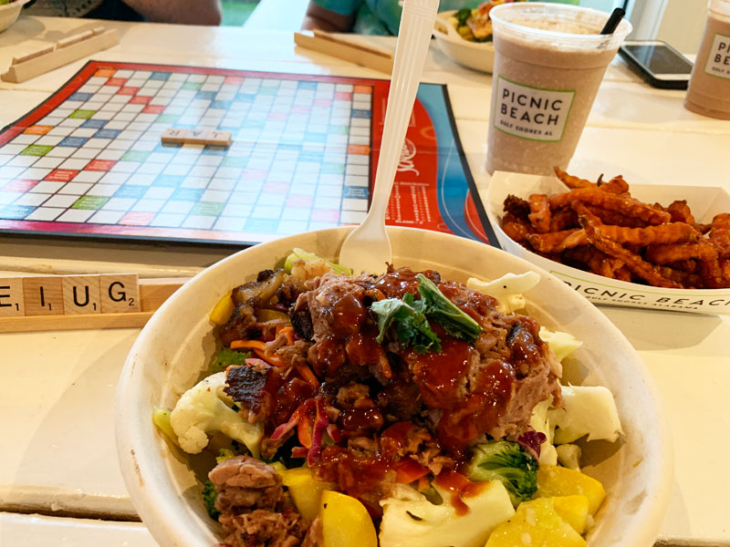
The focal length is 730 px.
What would you say the width of the cauliflower floret @ (x=211, y=417) is? Report lengths in cm. Tell me briefly. Answer: Close to 3.4 centimetres.
Camera-to-sweet potato fry @ (x=611, y=204) range? Report lengths in cm. Answer in a sentence. Answer: Its depth is about 41.1 centimetres.
Find the distance between the yellow squash chunk @ (x=569, y=485) and the camera. Report lengths in cm. Tell me briefly. Answer: 27.8 centimetres from the camera.
What's the straight distance from the cauliflower floret @ (x=211, y=417) over to the white bowl @ (x=462, y=46)? Report lengths in cm. Tell me briefly. Answer: Approximately 51.3 centimetres.
Quick one: depth of the broccoli floret @ (x=505, y=468)? Report lengths in cm. Answer in a sentence. Answer: I'd say 27.1 centimetres.
The yellow squash chunk @ (x=569, y=485) from the broccoli floret @ (x=505, y=468), distance? Report lengths in cm. Answer in a sentence. Answer: I'd say 2.8 centimetres.
